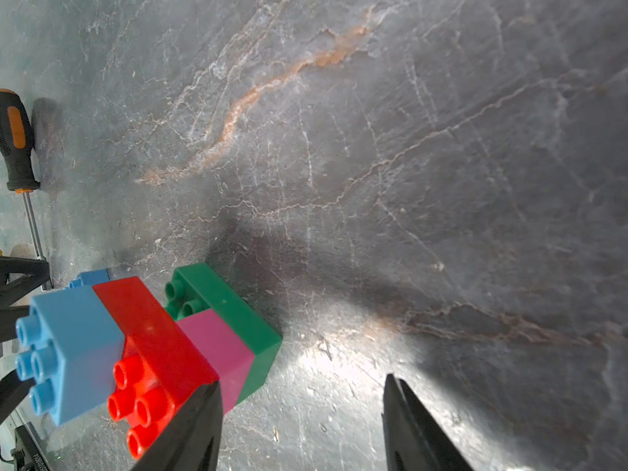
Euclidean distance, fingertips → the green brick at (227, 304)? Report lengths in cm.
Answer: 6.9 centimeters.
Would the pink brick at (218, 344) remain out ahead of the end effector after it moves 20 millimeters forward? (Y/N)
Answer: Y.
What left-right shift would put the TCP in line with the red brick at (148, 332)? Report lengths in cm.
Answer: 6.2 centimeters to the left.
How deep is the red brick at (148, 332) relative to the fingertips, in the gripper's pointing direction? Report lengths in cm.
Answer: 2.6 centimeters.
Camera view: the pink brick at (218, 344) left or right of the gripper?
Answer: Left.
